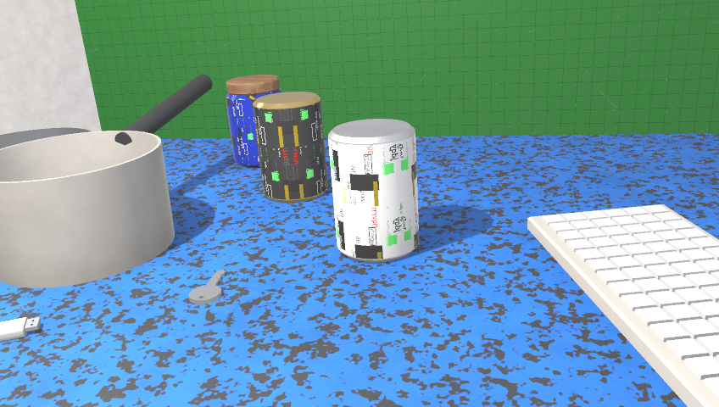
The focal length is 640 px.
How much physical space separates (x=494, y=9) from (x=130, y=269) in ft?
2.290

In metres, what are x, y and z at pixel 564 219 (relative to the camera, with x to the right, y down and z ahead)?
(0.184, 0.014, 0.576)

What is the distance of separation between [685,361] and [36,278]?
0.492 meters

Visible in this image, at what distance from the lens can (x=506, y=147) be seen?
85.3 centimetres

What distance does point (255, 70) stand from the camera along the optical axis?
111.3 centimetres

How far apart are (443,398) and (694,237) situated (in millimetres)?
279

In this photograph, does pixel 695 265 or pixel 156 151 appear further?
pixel 156 151

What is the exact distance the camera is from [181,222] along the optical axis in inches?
26.33

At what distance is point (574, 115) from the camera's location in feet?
3.381

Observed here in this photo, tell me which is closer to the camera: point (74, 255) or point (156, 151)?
point (74, 255)

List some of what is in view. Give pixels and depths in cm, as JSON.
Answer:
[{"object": "key", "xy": [208, 290], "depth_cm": 51.2}, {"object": "pot", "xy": [90, 205], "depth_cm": 53.0}, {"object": "can", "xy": [375, 188], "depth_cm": 52.2}]

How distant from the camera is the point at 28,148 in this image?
0.641 metres

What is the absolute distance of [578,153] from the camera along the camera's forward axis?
81.1 cm

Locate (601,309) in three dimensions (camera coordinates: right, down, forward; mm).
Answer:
(169, 74, 448)

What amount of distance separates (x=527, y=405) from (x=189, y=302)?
271 millimetres

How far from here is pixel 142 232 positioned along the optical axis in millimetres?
571

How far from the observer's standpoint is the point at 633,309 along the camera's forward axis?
422 millimetres

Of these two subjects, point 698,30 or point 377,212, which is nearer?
point 377,212
